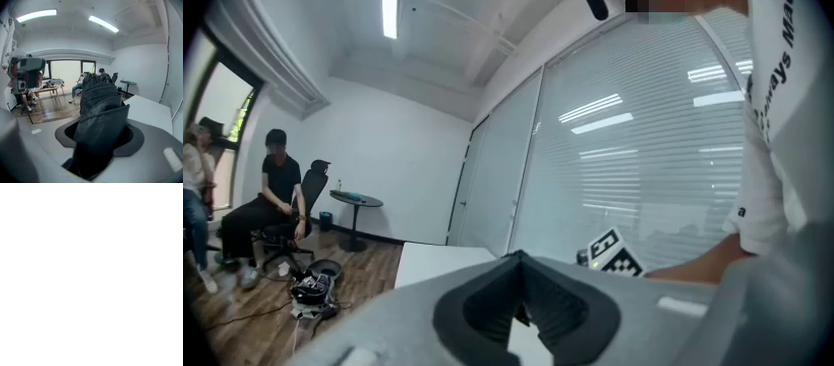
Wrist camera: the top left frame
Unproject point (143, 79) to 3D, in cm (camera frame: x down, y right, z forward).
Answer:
(-54.3, 229.3, 171.9)

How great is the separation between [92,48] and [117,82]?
2.563 metres

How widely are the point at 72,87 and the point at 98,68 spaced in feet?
6.721

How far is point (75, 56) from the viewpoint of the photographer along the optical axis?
2.428 m

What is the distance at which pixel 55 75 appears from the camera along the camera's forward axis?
2.690 meters

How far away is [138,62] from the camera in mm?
1761

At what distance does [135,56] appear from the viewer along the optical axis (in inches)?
70.59

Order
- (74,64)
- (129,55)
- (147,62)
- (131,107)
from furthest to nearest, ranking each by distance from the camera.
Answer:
(74,64), (129,55), (147,62), (131,107)

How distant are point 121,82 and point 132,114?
2181 millimetres

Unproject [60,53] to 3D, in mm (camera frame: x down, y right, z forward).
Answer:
(-1673, -1459, 2016)

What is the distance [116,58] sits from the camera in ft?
9.434

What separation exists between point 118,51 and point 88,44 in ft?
5.964

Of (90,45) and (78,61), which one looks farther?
(78,61)

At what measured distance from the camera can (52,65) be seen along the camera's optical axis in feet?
8.037

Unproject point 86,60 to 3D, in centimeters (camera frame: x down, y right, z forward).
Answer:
(-188.9, -31.5, 303.7)

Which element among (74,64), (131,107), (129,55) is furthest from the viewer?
(74,64)

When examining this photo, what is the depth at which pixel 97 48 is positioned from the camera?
263.3 cm

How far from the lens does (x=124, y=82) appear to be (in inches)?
83.16

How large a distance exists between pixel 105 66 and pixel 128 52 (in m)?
1.754

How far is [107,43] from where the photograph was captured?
269.6 cm

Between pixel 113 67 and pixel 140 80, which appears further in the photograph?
pixel 113 67

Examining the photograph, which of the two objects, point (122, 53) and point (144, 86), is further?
point (122, 53)

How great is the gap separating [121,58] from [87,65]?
211.2 cm
